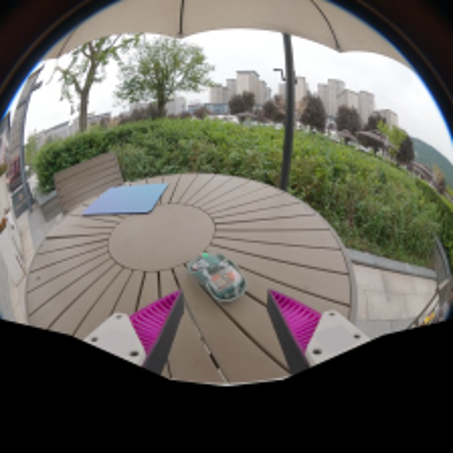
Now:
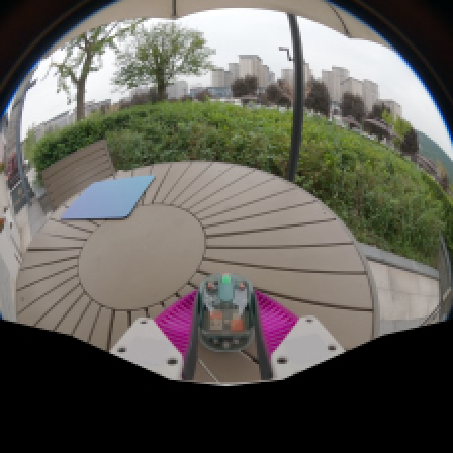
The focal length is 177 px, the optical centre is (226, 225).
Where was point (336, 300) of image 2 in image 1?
[317, 264]
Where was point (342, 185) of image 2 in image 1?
[334, 196]
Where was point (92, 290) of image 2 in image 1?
[124, 260]
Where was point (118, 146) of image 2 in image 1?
[120, 160]
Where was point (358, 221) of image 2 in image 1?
[350, 230]
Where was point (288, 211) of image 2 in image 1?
[278, 208]
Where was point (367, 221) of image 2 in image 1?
[358, 229]
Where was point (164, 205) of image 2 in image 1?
[180, 204]
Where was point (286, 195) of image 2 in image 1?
[278, 198]
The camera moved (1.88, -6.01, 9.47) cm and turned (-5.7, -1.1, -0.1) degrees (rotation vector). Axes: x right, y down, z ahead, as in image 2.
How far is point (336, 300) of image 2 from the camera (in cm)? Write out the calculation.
In image 1: (317, 264)
Lens distortion: too large to triangulate
Estimated depth ≈ 19.1 cm
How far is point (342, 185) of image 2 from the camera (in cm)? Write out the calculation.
In image 1: (334, 196)
Lens distortion: too large to triangulate
Estimated depth ≈ 137.1 cm
